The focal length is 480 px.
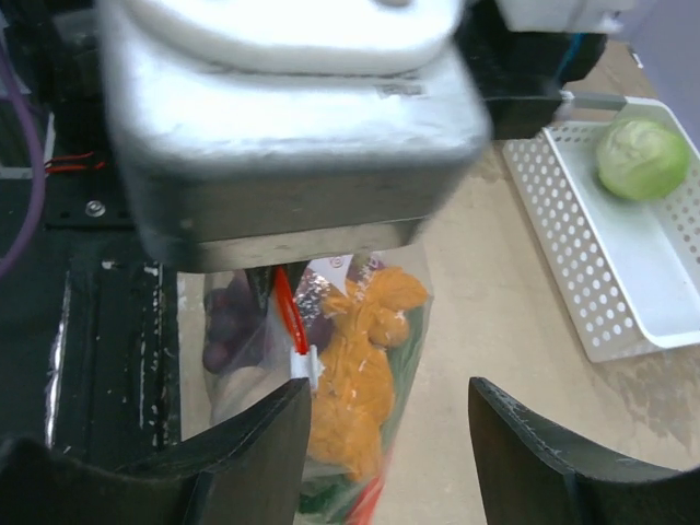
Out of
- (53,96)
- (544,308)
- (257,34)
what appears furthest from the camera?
(544,308)

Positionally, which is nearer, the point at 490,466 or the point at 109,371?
the point at 490,466

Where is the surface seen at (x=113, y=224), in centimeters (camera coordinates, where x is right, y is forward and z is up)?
(-18.9, 40.0, 3.0)

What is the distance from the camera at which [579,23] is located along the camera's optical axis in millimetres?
59

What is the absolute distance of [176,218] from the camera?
0.053 metres

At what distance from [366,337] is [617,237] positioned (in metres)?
0.398

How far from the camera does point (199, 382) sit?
36.3cm

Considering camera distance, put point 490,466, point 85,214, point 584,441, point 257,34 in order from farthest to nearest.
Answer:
point 85,214, point 490,466, point 584,441, point 257,34

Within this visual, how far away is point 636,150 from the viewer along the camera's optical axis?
1.586ft

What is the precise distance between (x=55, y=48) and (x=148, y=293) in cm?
17.6

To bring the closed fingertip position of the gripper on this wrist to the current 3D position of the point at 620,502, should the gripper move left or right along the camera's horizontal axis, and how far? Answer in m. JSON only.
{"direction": "right", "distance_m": 0.018}

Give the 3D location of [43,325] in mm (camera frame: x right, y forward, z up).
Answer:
(-215, 353, -45)

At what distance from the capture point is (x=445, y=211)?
49.3 centimetres

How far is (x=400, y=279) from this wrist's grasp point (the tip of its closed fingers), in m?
0.158

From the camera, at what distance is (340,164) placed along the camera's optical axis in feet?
0.164

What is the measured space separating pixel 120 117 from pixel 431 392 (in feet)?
1.234

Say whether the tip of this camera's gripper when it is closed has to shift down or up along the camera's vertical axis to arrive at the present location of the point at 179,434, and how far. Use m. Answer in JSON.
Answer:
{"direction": "down", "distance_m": 0.083}

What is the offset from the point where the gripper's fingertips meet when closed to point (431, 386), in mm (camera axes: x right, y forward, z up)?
(57, 248, -67)

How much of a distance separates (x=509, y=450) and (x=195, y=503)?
0.207 feet

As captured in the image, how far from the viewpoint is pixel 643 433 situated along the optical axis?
0.409m

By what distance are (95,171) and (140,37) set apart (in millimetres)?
422

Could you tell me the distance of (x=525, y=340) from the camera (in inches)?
17.06

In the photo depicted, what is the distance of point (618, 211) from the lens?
1.791ft

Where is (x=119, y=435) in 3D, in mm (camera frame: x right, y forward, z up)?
(-153, 331, -116)

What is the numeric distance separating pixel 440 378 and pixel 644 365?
8.82 inches

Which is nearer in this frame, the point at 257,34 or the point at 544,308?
the point at 257,34

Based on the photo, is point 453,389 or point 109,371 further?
point 453,389
